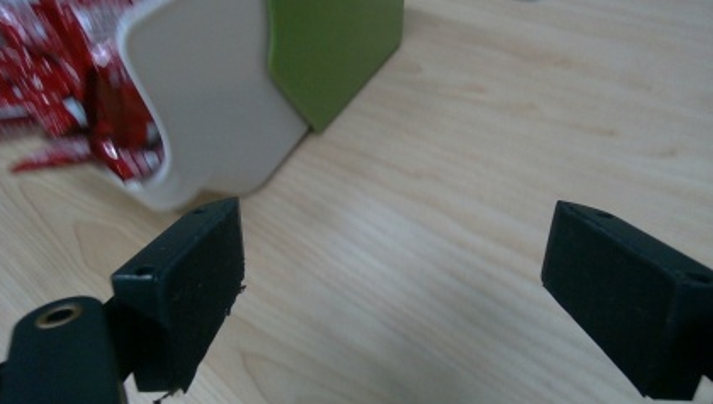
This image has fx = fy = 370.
Give me the depth of the surface at <284, 367>. Use cm.
=> 15.7 centimeters
Work out how far the surface at <316, 167> is from the camera's viewpoint. Use cm.
=> 22.2 centimeters
How far away does the surface at <158, 353> sit from the point where this was shot (cm)?
=> 6.2 centimeters
Which of the surface at <449, 235> or the surface at <85, 179> is the shorter distance from the camera?
=> The surface at <449, 235>
Estimate depth: the surface at <416, 162>. Use cm.
=> 22.1 centimeters
